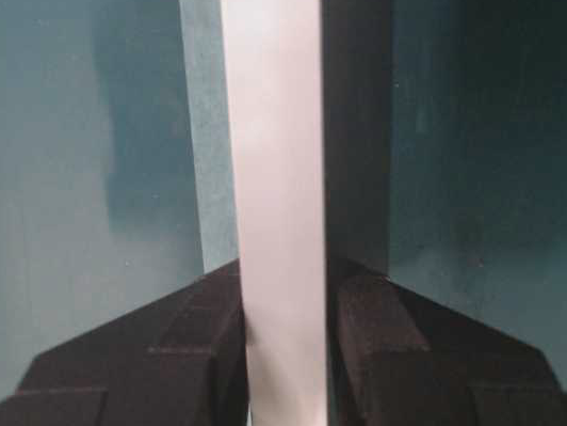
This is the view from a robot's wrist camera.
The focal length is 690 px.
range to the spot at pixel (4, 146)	16.5cm
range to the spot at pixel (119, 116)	16.1cm
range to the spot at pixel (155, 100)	16.0cm
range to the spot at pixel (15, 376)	18.8cm
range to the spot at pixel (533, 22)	14.9cm
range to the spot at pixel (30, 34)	15.5cm
